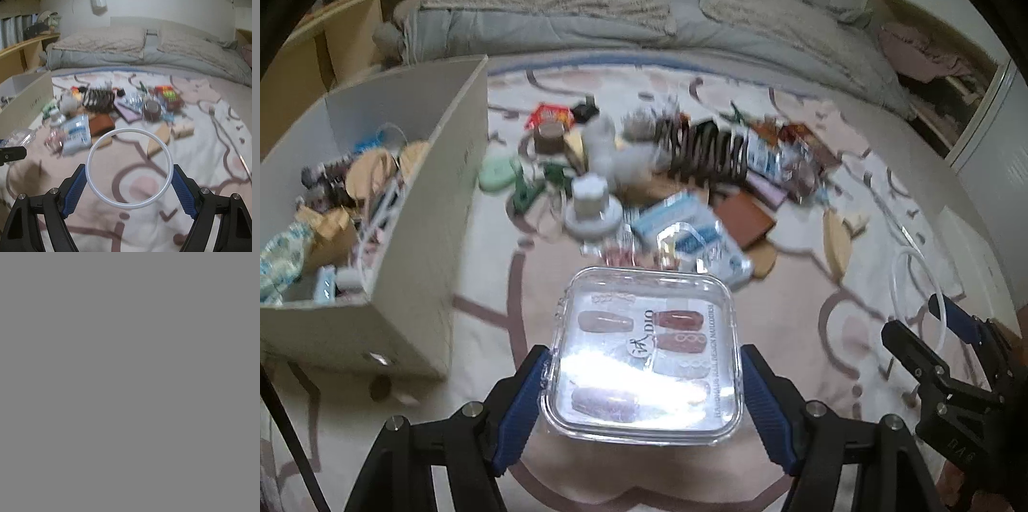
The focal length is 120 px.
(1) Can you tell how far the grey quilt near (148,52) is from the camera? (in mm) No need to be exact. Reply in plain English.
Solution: I'd say 731 millimetres.
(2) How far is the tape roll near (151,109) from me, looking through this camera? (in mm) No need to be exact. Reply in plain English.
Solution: Somewhere near 284 millimetres.
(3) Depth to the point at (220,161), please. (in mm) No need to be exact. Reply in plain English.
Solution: I'd estimate 198 millimetres.
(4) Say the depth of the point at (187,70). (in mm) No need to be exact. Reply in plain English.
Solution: That's 721 millimetres.
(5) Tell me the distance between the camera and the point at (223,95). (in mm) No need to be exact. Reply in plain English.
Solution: Roughly 458 millimetres from the viewpoint.
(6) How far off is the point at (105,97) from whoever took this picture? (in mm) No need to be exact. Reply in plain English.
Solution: That's 287 millimetres.
